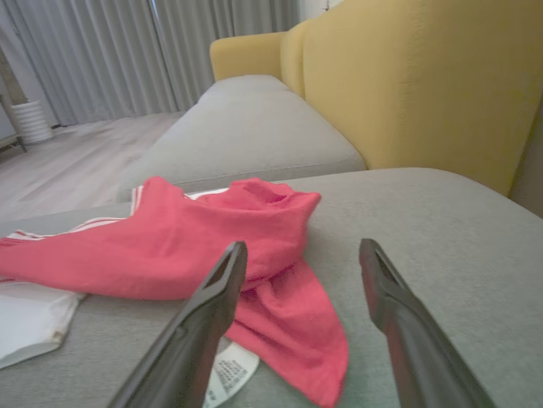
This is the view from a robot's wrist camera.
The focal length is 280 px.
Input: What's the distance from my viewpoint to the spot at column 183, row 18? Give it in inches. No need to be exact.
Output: 125 in
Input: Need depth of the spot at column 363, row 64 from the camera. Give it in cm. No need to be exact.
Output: 62 cm
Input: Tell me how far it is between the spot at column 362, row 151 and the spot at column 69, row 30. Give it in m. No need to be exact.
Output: 3.81 m
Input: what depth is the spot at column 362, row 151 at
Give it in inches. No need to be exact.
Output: 26 in
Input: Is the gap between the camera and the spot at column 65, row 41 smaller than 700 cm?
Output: yes
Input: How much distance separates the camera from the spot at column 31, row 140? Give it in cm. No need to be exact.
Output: 283 cm
